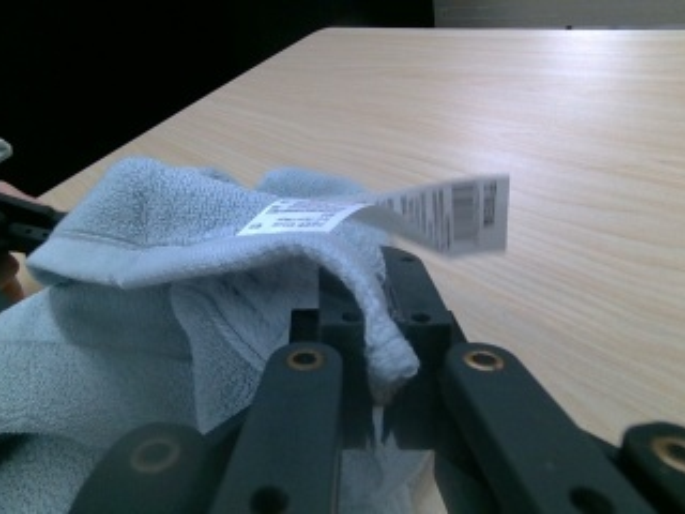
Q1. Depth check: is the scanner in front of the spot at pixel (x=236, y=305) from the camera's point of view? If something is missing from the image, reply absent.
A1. absent

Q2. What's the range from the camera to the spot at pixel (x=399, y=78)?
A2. Approx. 0.467 m

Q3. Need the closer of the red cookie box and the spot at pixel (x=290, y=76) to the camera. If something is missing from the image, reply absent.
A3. absent

